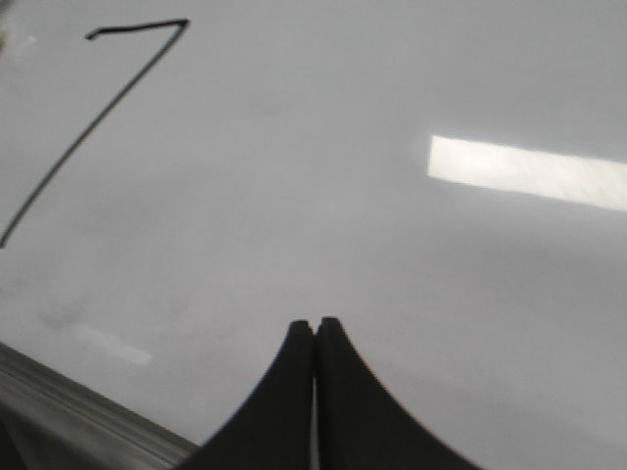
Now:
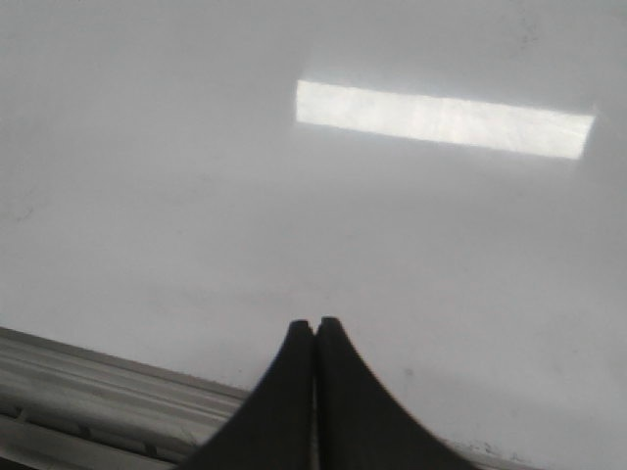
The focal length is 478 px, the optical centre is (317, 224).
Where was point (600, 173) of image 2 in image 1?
out of view
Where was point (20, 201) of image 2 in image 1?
[225, 318]
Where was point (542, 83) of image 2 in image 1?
out of view
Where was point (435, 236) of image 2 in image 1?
out of view
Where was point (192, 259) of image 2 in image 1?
hidden
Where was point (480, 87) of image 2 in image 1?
out of view
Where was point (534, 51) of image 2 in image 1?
out of view
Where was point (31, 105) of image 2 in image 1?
[243, 225]
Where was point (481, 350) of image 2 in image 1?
out of view
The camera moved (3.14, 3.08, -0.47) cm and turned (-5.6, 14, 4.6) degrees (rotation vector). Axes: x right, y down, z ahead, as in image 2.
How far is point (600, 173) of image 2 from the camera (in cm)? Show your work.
Same point in image 1: out of view, so can't triangulate
Estimated depth ≈ 16.6 cm
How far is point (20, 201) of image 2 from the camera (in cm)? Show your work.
Same point in image 1: (225, 318)
Lens distortion: small
Corrected for the turn = (225, 318) rotated by (5.6, -14, -4.6) degrees = (105, 288)
Parallax in y = 288 - 201 = 87 px
Pixels from centre = 288 - 224 = 64 px
Depth = (focal length × move down - pixels from centre × move ahead) / parallax = (478 × 3.08 - 64 × (-0.47)) / 87 = (1472.24 - (-30.08)) / 87 = 1502.32 / 87 = 17.3 cm
